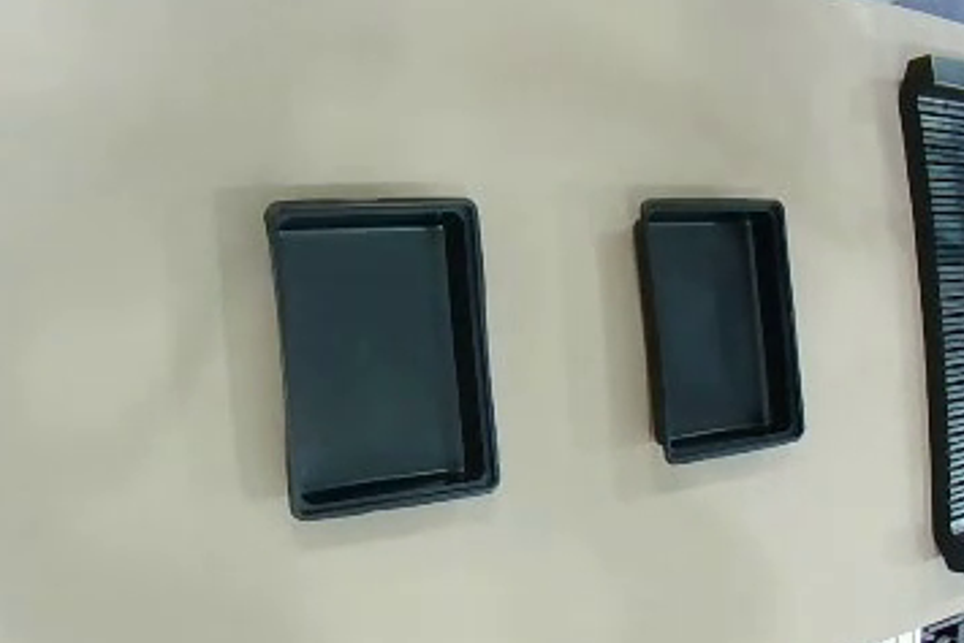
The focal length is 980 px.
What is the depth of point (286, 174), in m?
0.590
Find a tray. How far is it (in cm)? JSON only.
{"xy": [389, 408], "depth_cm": 62.6}
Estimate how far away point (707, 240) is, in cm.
72.8
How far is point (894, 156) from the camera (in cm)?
81.5
